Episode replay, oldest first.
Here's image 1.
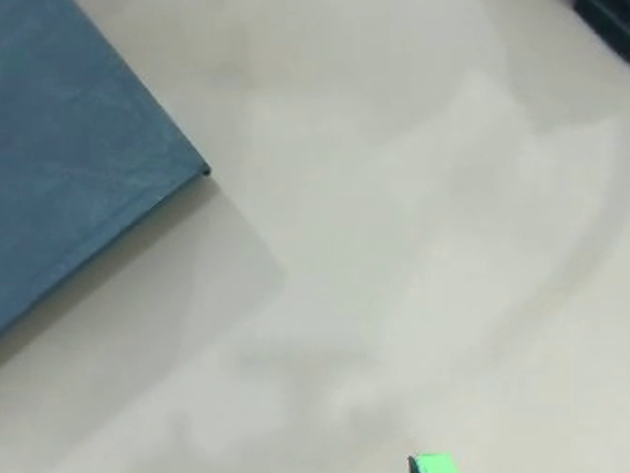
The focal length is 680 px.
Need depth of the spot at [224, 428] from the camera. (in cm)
roughly 37.5 cm

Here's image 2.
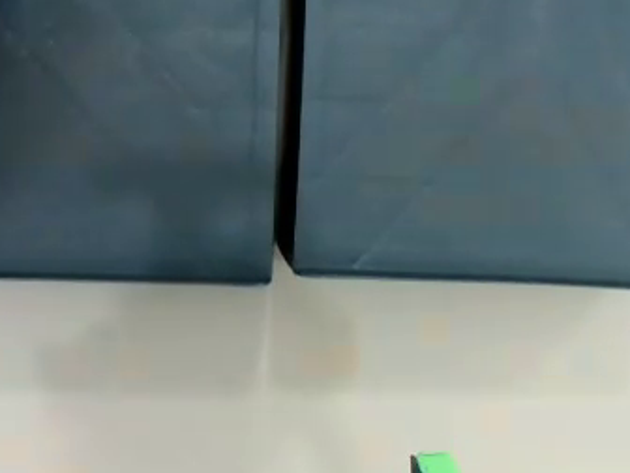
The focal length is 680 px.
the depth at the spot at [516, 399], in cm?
roughly 37.3 cm

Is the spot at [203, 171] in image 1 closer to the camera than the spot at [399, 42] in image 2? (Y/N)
N

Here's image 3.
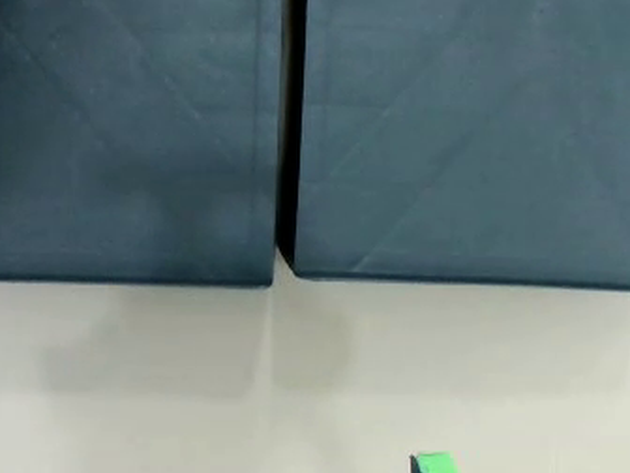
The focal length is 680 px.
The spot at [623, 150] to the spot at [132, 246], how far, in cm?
roughly 23.5 cm

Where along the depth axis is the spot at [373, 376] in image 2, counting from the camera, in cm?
roughly 36.3 cm

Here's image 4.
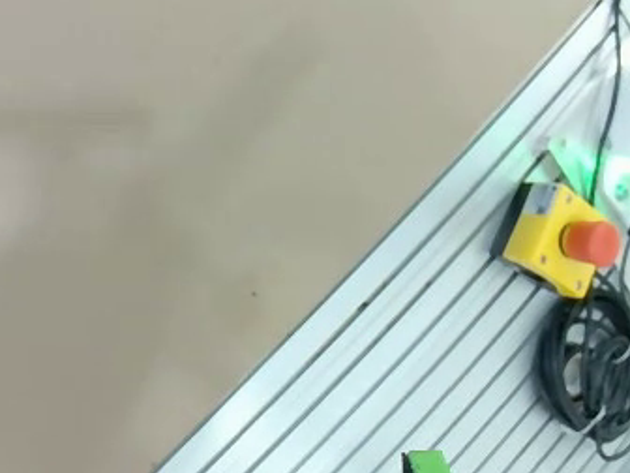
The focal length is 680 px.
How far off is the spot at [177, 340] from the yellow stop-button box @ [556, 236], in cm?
roughly 34.3 cm

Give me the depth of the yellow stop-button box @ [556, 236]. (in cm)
roughly 54.8 cm

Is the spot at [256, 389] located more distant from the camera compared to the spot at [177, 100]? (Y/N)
Y

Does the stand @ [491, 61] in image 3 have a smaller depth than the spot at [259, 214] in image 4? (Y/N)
Y

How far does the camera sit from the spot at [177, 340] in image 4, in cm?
roughly 34.8 cm

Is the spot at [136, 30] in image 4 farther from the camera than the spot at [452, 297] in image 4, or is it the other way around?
the spot at [452, 297] in image 4

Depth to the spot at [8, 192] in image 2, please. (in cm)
roughly 27.6 cm

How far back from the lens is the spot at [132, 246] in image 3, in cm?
roughly 28.7 cm

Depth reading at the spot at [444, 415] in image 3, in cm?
roughly 36.8 cm

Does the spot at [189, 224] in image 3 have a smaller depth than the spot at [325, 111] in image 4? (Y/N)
Y

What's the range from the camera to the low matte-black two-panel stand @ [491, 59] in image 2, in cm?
roughly 29.2 cm

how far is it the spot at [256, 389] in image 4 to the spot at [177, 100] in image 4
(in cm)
roughly 26.3 cm

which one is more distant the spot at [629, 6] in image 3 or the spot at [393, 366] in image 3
the spot at [393, 366] in image 3

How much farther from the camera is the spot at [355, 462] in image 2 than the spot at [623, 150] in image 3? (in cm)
5.1 cm

